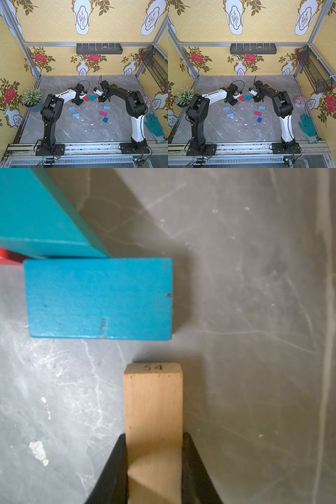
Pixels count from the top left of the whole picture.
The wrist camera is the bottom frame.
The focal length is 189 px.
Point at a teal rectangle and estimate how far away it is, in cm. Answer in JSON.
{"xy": [100, 298], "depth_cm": 7.4}
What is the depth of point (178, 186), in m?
0.080
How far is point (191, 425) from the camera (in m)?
0.095
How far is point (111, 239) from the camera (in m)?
0.084
